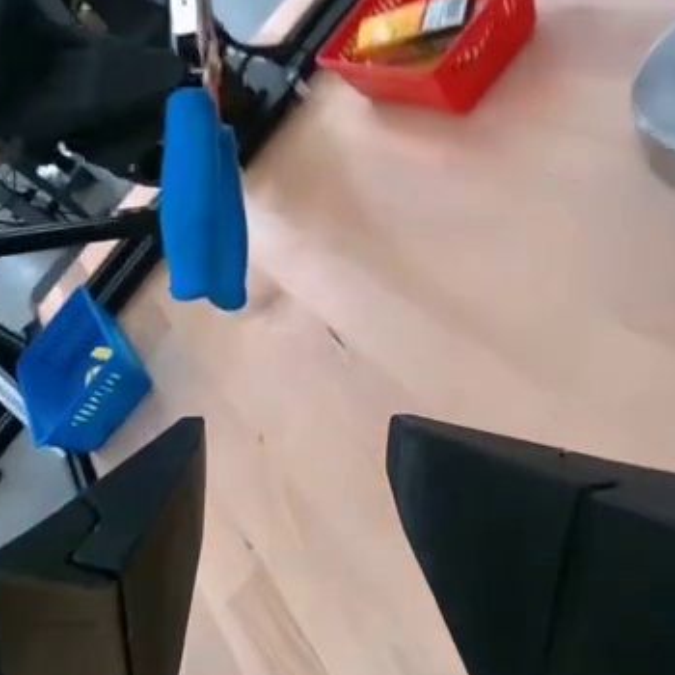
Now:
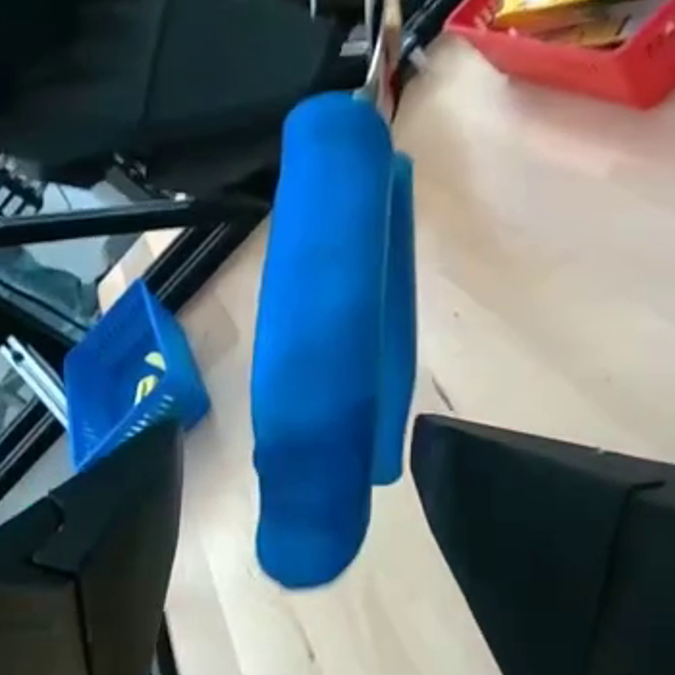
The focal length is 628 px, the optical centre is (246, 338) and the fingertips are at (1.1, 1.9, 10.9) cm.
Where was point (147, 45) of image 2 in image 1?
[92, 70]
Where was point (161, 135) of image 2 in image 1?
[100, 117]
